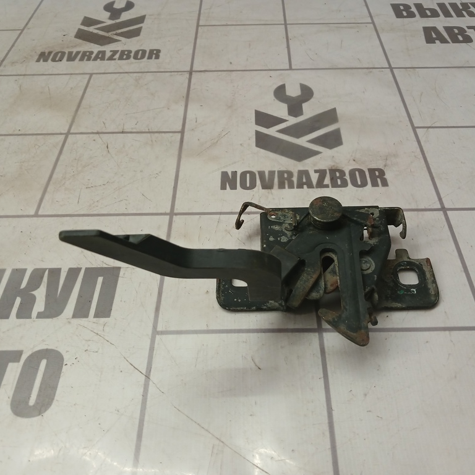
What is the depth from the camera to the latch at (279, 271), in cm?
30.0
